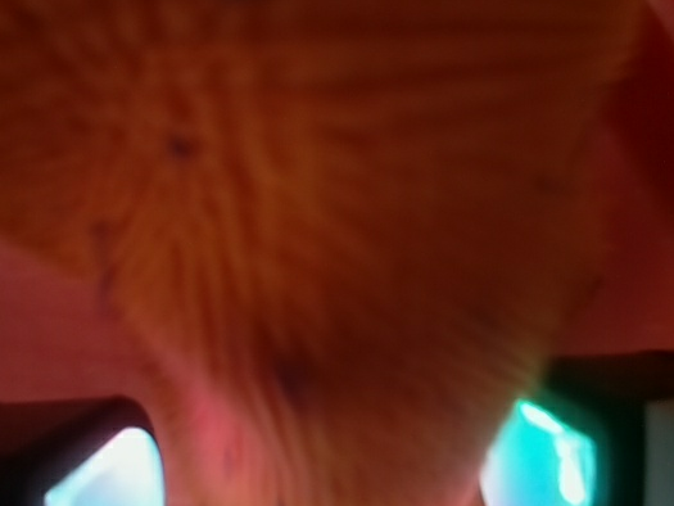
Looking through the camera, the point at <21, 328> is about 79 mm away.
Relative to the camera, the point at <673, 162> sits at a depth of 80 mm.
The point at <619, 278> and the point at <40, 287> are 115 mm apart.
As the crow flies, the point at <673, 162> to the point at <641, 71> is 19 mm.
